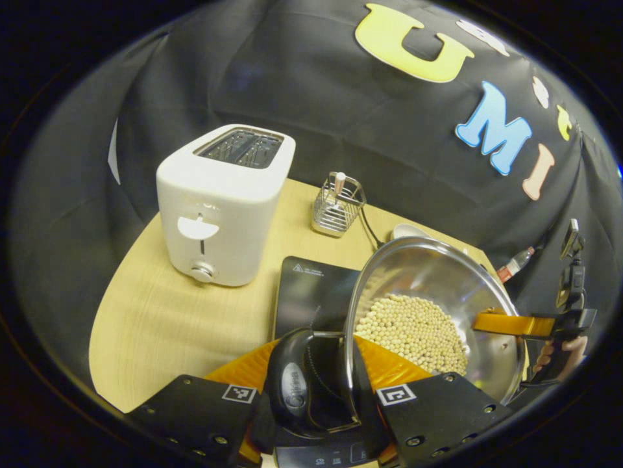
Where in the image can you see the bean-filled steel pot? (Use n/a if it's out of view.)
(430, 305)

